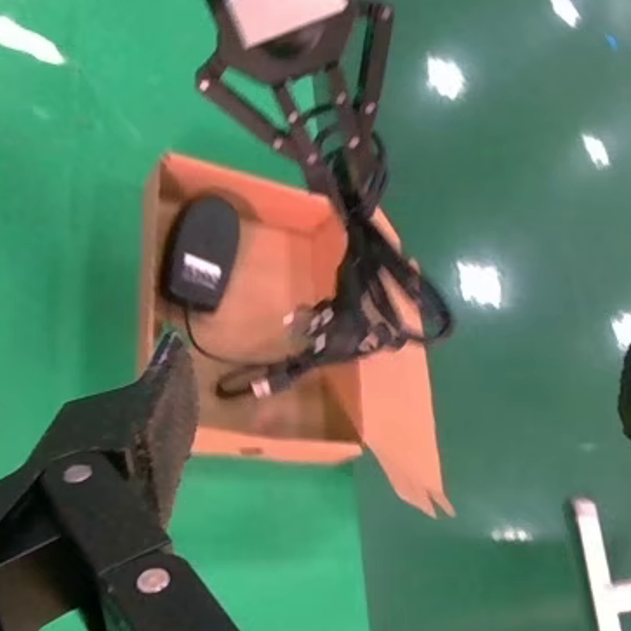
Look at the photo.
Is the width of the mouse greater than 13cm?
no
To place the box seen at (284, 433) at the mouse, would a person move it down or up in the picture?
up
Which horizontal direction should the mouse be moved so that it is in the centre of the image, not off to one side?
right
